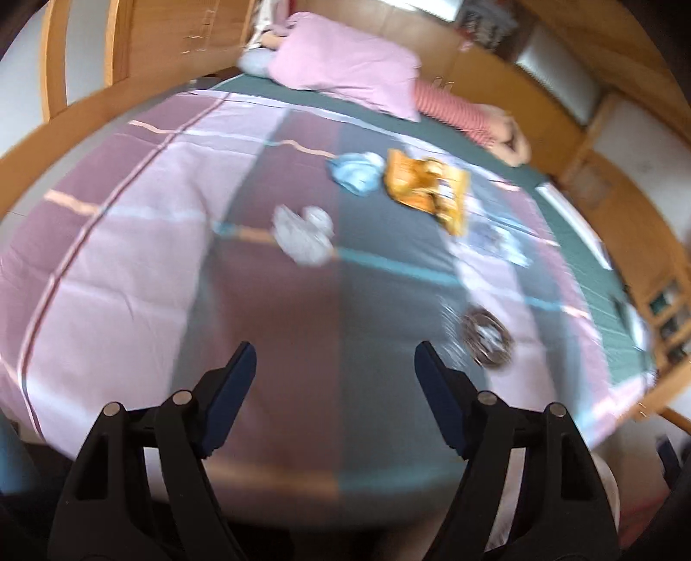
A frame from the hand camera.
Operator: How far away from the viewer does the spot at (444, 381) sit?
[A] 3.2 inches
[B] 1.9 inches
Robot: [A] 3.2 inches
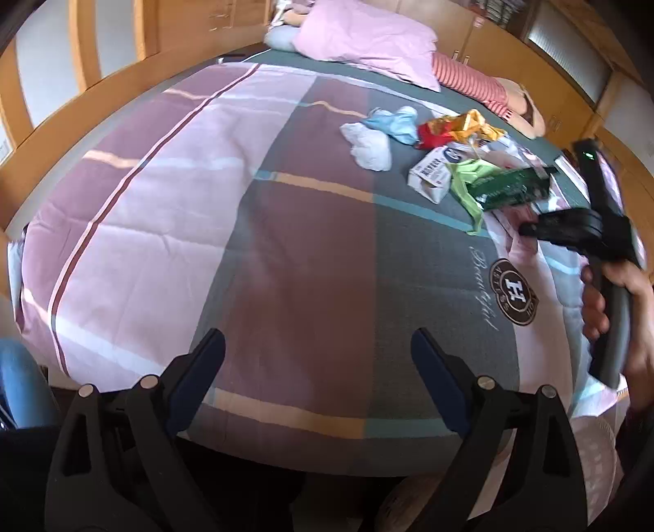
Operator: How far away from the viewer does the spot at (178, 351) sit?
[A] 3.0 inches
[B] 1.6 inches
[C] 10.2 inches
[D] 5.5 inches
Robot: [D] 5.5 inches
